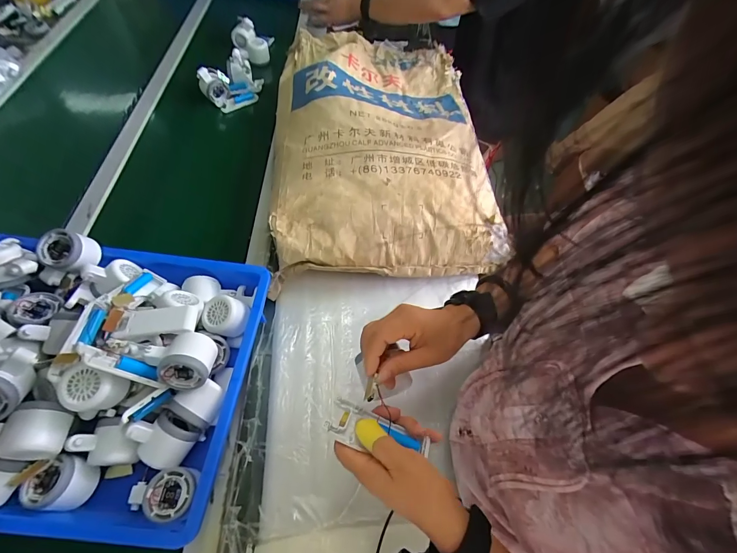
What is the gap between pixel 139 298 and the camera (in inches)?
19.53

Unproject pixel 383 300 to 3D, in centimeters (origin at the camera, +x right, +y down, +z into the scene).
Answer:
(2.8, 4.4, 61.8)

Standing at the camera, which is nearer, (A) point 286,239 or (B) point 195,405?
(B) point 195,405

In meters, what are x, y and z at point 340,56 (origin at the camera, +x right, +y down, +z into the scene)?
(-0.068, -0.530, 0.827)

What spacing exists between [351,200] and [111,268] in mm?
386

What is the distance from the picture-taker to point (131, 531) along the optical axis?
1.235ft

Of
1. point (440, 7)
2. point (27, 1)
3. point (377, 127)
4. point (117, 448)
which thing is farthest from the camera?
point (27, 1)

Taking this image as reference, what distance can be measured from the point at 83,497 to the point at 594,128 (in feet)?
7.271

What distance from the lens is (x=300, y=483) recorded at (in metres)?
0.471

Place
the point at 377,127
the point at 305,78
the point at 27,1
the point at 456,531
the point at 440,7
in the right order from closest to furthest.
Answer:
the point at 456,531 < the point at 377,127 < the point at 305,78 < the point at 440,7 < the point at 27,1

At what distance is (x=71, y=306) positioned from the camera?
48.9cm

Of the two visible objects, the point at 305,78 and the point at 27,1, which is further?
the point at 27,1

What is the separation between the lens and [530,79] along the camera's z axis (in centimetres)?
112.4

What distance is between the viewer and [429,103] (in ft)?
2.812

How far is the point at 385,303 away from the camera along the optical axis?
0.617 meters

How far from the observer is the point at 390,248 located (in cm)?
60.3

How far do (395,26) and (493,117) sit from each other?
1.447 feet

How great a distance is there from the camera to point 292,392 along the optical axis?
52.9 cm

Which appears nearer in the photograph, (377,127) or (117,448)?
(117,448)

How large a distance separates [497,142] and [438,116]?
69.0 centimetres

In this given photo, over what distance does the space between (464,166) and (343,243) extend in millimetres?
308

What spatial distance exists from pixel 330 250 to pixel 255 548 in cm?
41.9

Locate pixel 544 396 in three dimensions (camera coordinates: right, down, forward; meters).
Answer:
(0.145, 0.098, 0.282)
